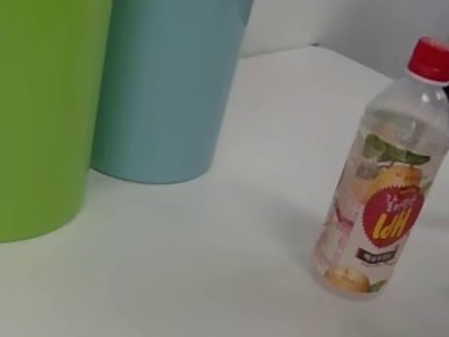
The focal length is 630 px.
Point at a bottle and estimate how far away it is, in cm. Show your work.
Location: (399, 148)
Edges: (350, 151), (432, 182)
Size in the image = sqrt((432 - 350)^2 + (182 - 151)^2) = 88 px
True size ≈ 6.2 cm
Depth = focal length * true size / size in the image = 630 * 6.2 / 88 = 44.4 cm
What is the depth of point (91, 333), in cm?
38.9
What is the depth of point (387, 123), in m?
0.42
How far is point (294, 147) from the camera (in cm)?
69.4
